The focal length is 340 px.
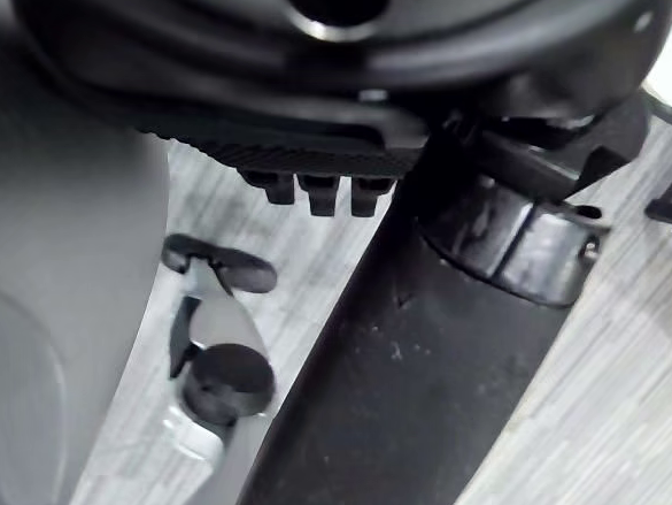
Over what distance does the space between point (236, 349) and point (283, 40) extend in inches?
13.58

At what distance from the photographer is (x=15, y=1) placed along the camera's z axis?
44 millimetres

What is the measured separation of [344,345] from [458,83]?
0.151 feet

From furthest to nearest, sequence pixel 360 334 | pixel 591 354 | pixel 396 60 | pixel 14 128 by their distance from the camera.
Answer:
pixel 591 354 → pixel 14 128 → pixel 360 334 → pixel 396 60

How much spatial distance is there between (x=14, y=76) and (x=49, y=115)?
0.045 ft

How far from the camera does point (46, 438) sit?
0.119 meters

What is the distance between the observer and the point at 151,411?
2.410 ft

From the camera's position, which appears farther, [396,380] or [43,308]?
[43,308]

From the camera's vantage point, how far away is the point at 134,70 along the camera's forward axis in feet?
0.156

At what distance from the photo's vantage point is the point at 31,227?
0.324 ft

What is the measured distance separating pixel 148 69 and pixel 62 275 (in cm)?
9.4

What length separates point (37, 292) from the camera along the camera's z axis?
0.343 ft

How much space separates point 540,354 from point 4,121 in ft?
0.413

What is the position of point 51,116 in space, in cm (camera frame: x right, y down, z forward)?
(-7.2, -3.4, 9.4)

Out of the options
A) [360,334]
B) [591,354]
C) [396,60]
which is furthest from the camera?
[591,354]

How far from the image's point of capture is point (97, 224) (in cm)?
11.8

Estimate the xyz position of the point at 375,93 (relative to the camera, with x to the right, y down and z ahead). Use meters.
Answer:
(0.005, -0.021, 0.046)

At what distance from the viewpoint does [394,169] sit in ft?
0.228

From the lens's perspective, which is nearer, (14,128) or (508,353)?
(508,353)

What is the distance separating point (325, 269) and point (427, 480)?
638 millimetres

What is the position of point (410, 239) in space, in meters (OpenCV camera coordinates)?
(0.013, -0.002, 0.060)

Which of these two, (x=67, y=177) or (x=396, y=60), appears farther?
(x=67, y=177)

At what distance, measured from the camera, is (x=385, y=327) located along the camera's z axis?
59 millimetres
